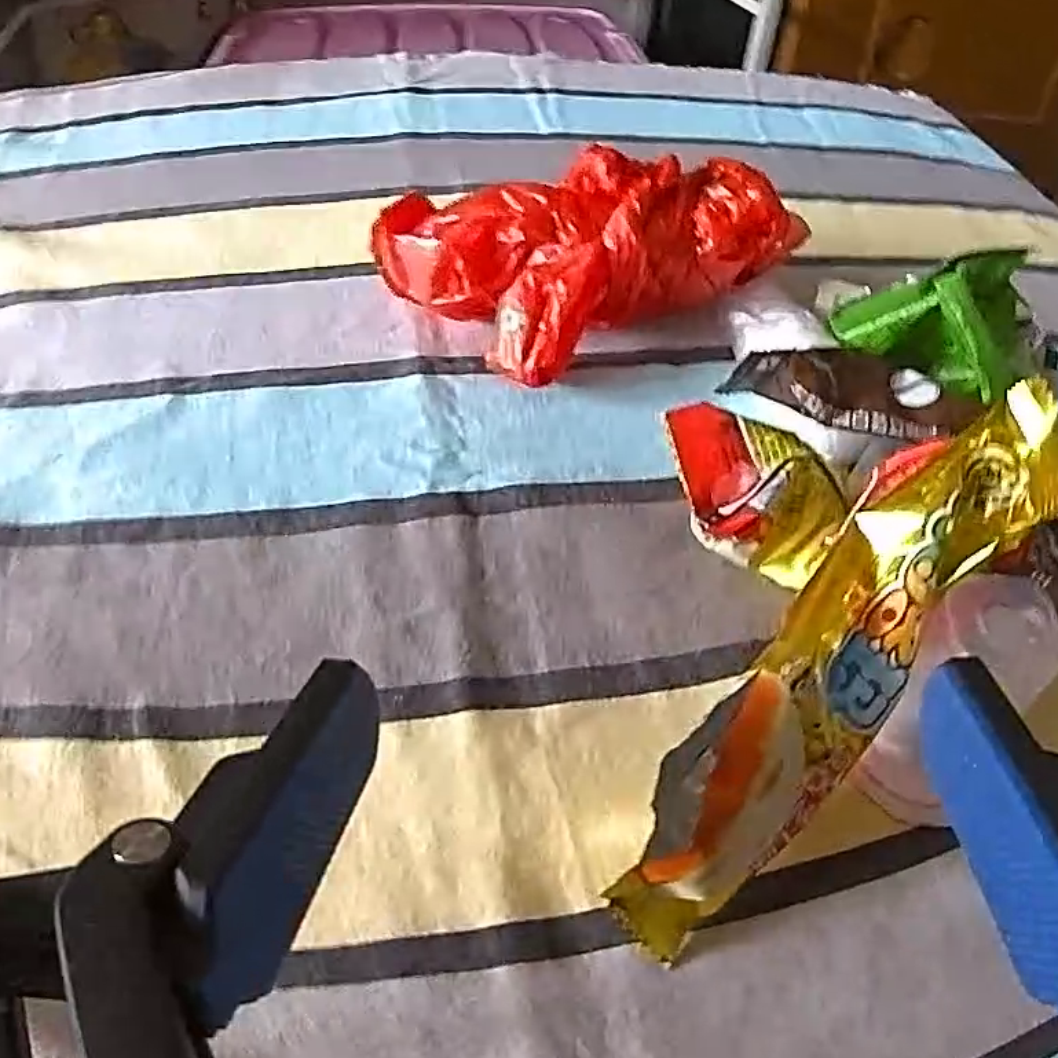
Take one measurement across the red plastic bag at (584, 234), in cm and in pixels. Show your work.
Physical size ≈ 9.8 cm
Edges: (433, 310), (731, 161)
Apparent size = √((731 - 433)² + (310 - 161)²) = 333 px
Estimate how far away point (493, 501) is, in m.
0.20
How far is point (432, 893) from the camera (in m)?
0.13
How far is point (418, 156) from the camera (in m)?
0.32
